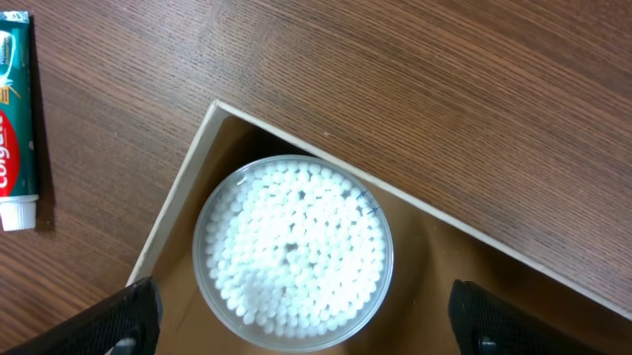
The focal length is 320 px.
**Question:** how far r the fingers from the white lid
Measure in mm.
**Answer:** 222 millimetres

